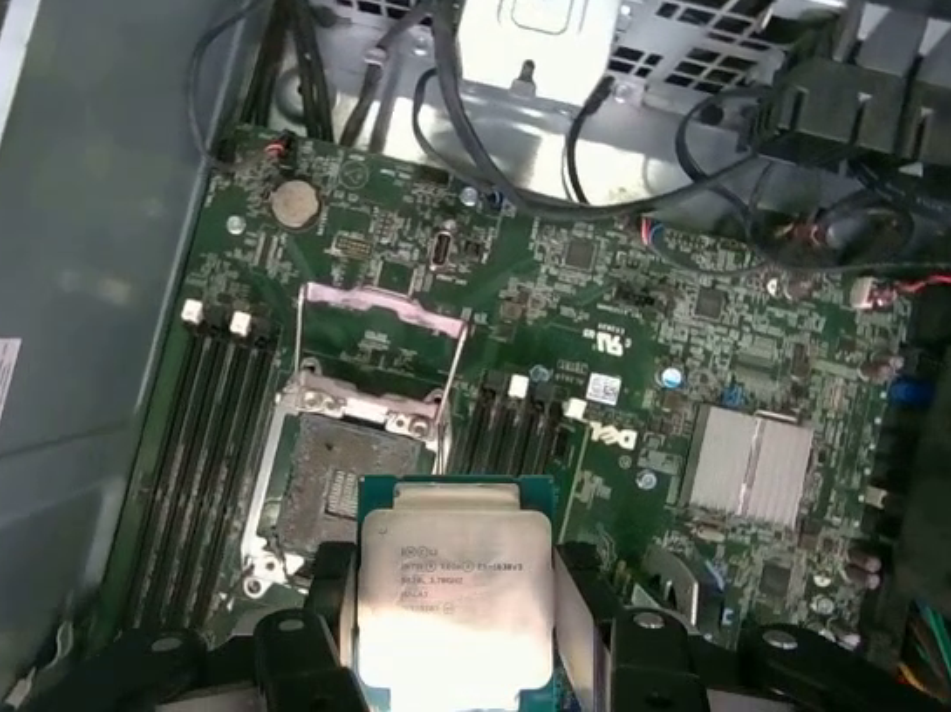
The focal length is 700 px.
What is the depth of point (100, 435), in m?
0.259
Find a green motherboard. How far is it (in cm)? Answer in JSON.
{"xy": [613, 367], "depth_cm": 29.2}
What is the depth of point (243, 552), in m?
0.287
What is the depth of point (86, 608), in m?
0.285
